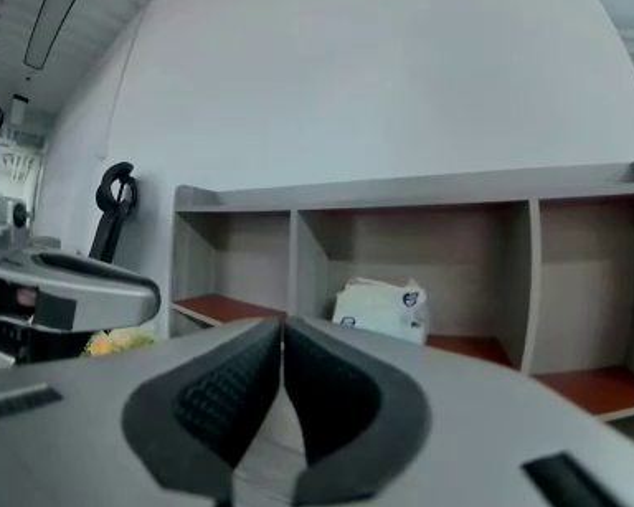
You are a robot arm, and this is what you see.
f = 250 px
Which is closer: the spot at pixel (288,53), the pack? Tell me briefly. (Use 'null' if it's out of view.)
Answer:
Going with the pack.
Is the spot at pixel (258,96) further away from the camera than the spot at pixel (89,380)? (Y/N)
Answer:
Y.
